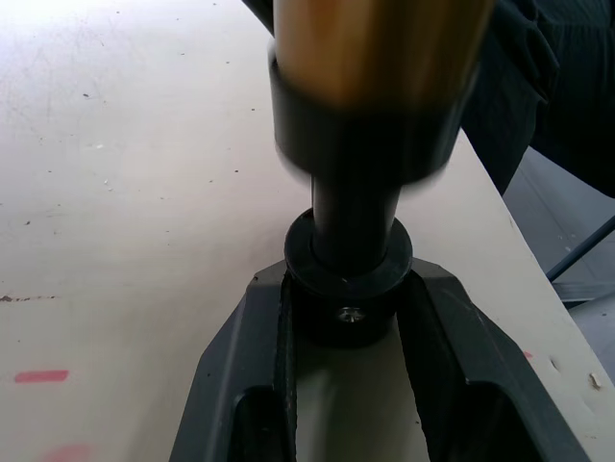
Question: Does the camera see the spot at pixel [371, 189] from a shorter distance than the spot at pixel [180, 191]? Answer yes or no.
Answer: yes

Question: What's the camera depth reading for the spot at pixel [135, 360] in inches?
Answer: 3.4

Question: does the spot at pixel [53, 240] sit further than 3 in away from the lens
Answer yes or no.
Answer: yes

